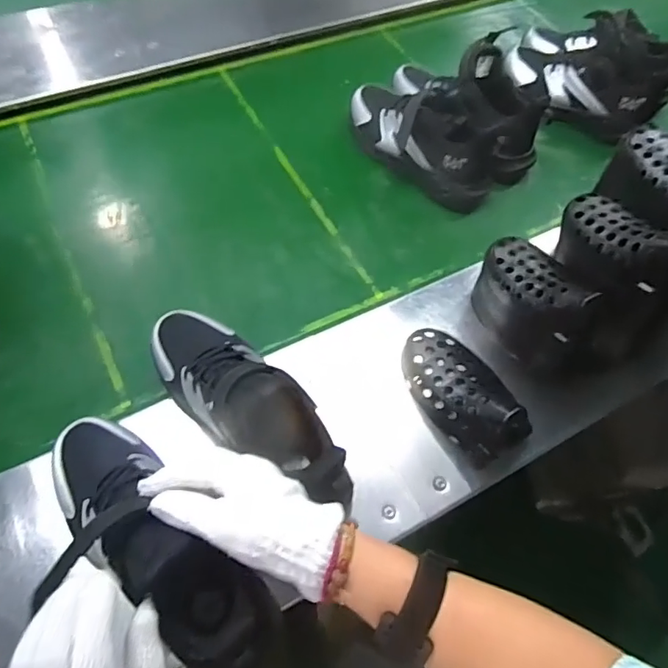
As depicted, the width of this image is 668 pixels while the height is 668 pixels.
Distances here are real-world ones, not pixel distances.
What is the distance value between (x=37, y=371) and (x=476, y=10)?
3.409ft

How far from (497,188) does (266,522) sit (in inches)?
24.95

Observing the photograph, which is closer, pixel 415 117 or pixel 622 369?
pixel 622 369

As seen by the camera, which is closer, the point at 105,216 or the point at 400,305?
the point at 400,305

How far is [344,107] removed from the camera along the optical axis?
0.85 meters

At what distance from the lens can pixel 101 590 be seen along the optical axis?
318 mm

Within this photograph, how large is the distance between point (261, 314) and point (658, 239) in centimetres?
43.3

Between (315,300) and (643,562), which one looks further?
(643,562)

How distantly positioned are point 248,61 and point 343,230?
40.5cm

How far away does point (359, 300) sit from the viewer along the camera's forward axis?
0.67 meters

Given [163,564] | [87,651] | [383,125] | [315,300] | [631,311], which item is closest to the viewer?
[87,651]

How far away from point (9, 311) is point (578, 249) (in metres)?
0.64

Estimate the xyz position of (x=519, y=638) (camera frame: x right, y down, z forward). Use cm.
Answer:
(11.5, 18.9, 32.9)

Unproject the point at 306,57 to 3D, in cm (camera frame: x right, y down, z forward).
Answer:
(-5.0, -48.2, 90.3)

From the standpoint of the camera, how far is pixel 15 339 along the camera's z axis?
1.926ft

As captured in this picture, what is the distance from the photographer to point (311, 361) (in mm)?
600

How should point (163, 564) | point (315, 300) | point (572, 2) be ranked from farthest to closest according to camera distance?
point (572, 2) → point (315, 300) → point (163, 564)

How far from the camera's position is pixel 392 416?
59.4 cm

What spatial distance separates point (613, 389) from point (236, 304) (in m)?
0.46

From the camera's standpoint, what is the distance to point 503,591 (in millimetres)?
344

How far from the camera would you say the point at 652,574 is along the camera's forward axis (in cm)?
114.9

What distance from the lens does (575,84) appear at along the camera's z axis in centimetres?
83.9

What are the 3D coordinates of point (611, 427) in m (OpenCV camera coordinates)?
(0.516, 0.174, 0.992)
